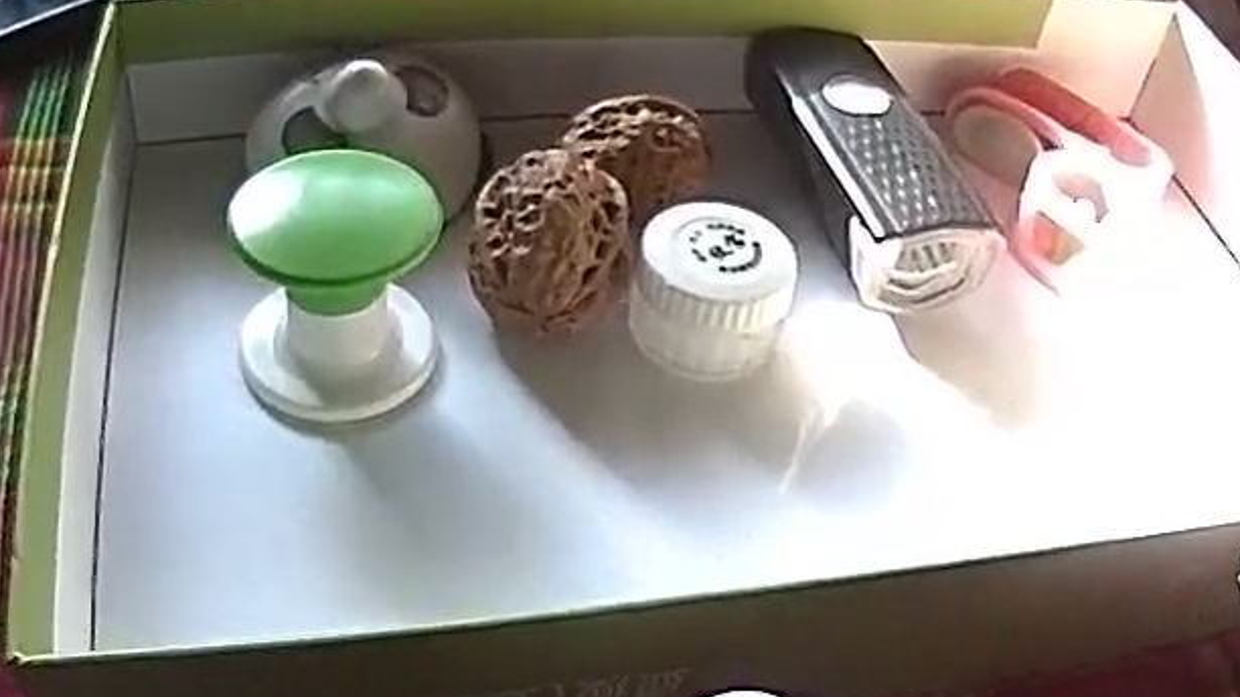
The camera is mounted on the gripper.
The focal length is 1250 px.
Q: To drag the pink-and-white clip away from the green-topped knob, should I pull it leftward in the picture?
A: no
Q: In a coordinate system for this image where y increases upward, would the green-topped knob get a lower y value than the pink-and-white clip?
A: yes
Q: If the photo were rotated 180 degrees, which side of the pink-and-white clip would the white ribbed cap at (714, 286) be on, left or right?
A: right
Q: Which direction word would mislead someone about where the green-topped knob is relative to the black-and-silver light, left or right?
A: right
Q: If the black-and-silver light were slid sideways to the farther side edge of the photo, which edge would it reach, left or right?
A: left
